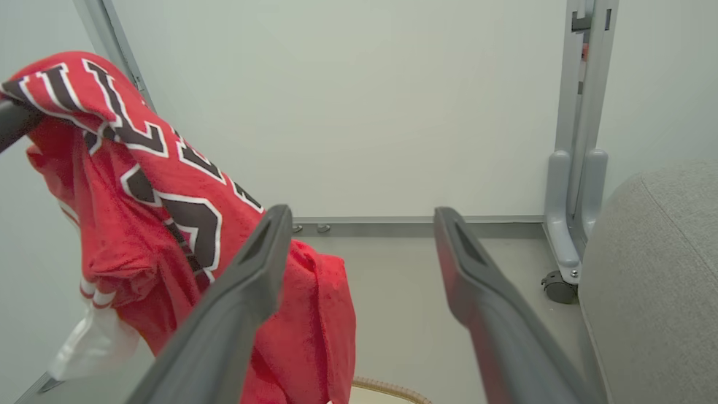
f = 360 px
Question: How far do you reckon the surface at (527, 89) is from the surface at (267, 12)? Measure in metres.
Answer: around 0.544 m

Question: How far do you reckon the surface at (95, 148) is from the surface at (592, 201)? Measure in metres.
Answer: around 0.846 m

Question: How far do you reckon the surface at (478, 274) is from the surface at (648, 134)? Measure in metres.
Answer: around 0.802 m

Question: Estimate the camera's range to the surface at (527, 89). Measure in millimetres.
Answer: around 688 mm

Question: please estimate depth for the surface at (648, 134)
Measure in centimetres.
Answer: around 67.7 cm

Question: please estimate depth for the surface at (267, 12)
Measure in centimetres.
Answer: around 71.6 cm

